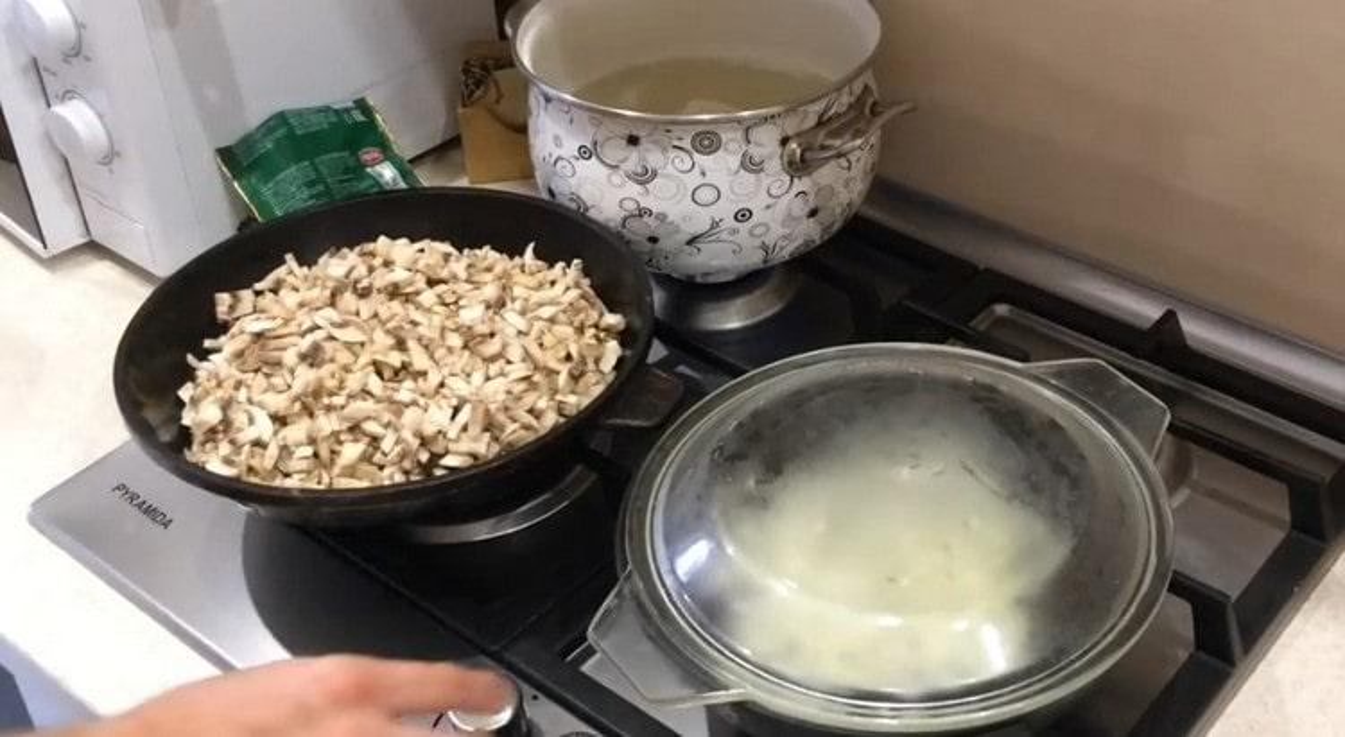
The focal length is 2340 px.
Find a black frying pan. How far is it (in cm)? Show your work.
Location: (350, 226)
Opposite edges: (113, 382), (651, 302)
Size in pixels = √((651 − 113)² + (382 − 302)²) = 544 px
Actual size ≈ 29.1 cm
Distance = focal length × actual size ÷ size in pixels = 2340 × 29.1 ÷ 544 = 125.2 cm
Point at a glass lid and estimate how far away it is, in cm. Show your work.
Location: (899, 528)
Opposite edges: (635, 538), (1168, 522)
Size in pixels = √((1168 − 635)² + (538 − 522)²) = 533 px
Actual size ≈ 25.0 cm
Distance = focal length × actual size ÷ size in pixels = 2340 × 25.0 ÷ 533 = 109.8 cm
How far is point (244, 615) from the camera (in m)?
1.168
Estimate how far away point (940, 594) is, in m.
1.066
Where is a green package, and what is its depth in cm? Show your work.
Location: (314, 158)
Opposite edges: (225, 171), (395, 147)
Size in pixels = √((395 − 225)² + (171 − 147)²) = 172 px
Actual size ≈ 10.2 cm
Distance = focal length × actual size ÷ size in pixels = 2340 × 10.2 ÷ 172 = 138.8 cm
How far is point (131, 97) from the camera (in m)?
1.328
